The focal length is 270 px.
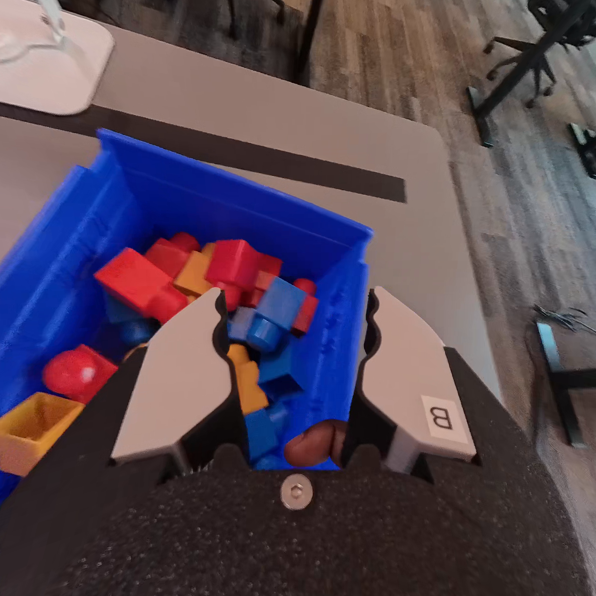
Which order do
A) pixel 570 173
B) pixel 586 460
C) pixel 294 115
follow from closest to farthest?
pixel 294 115, pixel 586 460, pixel 570 173

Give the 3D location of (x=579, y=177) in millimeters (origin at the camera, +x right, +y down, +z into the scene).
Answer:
(2098, -889, 2010)

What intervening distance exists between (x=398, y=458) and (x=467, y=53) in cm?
327.1

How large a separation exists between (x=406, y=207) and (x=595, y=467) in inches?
64.44

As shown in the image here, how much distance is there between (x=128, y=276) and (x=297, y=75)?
184.4 centimetres

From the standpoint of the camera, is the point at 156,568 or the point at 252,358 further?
the point at 252,358

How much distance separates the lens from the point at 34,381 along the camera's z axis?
0.583ft

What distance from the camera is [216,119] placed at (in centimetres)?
36.0

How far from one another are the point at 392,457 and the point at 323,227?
0.634 ft

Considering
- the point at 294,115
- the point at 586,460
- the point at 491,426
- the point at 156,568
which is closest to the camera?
the point at 156,568

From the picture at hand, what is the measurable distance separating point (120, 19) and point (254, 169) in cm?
174.7

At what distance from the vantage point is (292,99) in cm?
41.4

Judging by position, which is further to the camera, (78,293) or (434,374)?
(78,293)

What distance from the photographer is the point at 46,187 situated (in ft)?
0.886

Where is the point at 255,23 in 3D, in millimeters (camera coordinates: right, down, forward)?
(-248, -1598, 1635)

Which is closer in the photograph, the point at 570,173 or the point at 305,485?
the point at 305,485

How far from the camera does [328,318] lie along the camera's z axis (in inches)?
9.25

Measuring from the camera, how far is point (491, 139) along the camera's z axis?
5.957 ft

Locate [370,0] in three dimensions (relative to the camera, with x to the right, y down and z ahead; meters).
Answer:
(0.551, -2.259, 2.122)

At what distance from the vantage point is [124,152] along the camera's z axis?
0.655ft

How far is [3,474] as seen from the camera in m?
0.171

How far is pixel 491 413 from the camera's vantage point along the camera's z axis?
0.067 metres

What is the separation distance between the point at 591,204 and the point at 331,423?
9.335 feet
